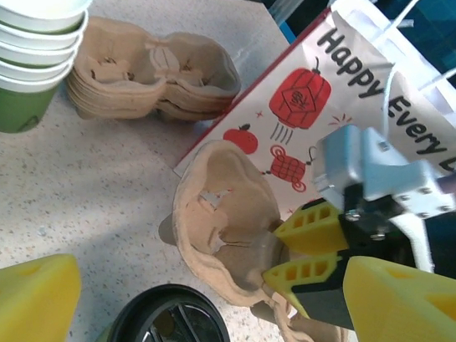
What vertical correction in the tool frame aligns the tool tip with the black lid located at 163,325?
12.1 centimeters down
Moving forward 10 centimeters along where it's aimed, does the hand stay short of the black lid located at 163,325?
no
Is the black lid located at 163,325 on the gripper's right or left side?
left
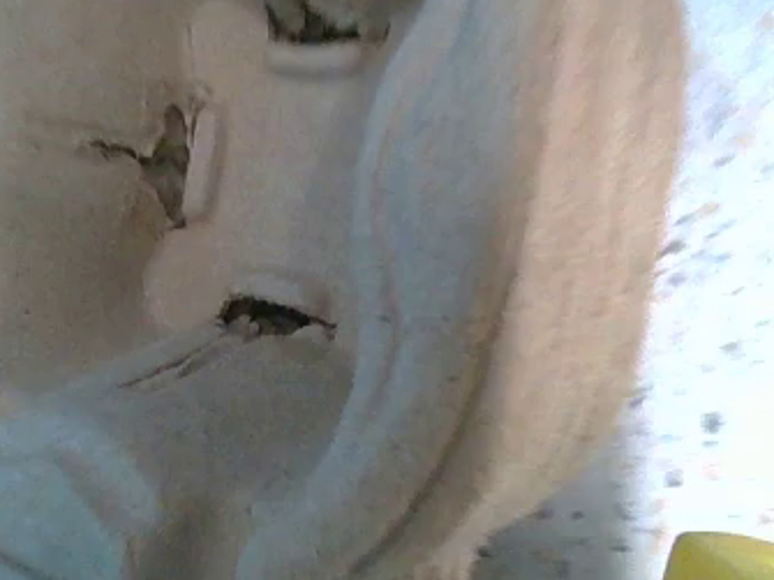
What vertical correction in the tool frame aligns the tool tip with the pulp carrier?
1.3 centimeters up
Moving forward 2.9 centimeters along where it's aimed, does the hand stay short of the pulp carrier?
yes
